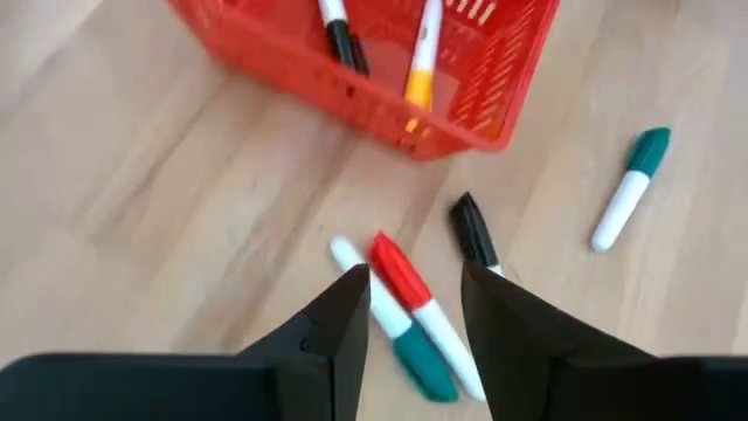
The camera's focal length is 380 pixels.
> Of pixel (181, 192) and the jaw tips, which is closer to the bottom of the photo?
The jaw tips are nearer the bottom of the photo than pixel (181, 192).
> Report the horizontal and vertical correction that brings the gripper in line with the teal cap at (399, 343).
You'd go 0.000 metres to the left and 0.058 metres down.
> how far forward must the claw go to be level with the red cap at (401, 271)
0.056 metres along the approach axis.
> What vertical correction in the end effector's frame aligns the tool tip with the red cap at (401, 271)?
The TCP, moving up or down in gripper coordinates to center on the red cap at (401, 271), needs to go 0.031 metres down.
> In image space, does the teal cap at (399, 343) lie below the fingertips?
Yes.
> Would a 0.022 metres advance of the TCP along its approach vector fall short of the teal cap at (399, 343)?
Yes
